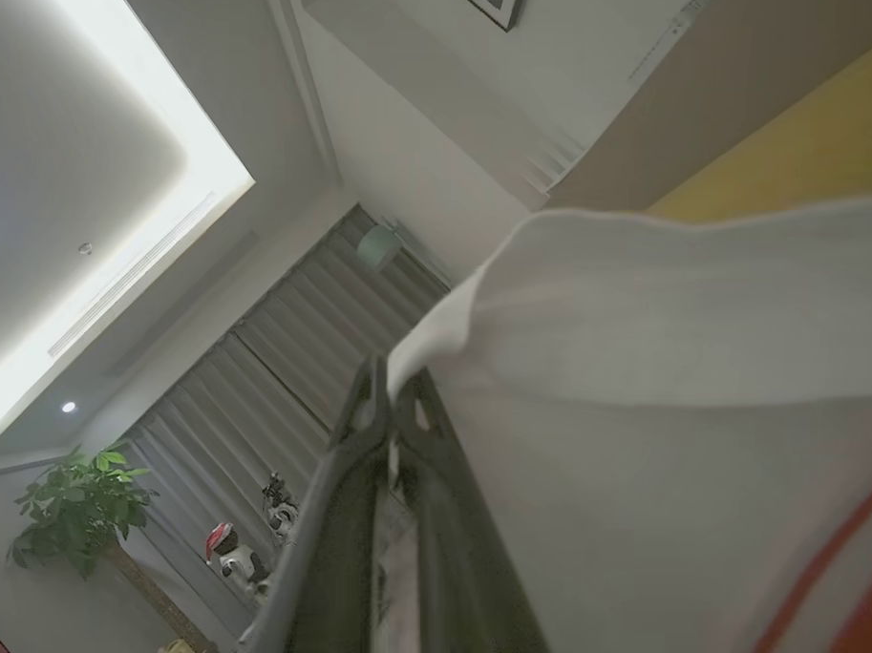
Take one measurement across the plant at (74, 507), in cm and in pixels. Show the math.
Actual size: about 60.0 cm
Opposite edges: (42, 472), (110, 546)
Size in pixels = sqrt((110 - 42)^2 + (546 - 472)^2) = 100 px
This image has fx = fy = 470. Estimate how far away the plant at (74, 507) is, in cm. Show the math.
Depth = focal length * actual size / size in pixels = 470 * 60.0 / 100 = 282.0 cm
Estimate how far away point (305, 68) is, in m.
2.369
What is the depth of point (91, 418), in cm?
358.0
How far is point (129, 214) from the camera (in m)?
2.538
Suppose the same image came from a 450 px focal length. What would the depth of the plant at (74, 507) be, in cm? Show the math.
Depth = focal length * actual size / size in pixels = 450 * 60.0 / 100 = 270.0 cm
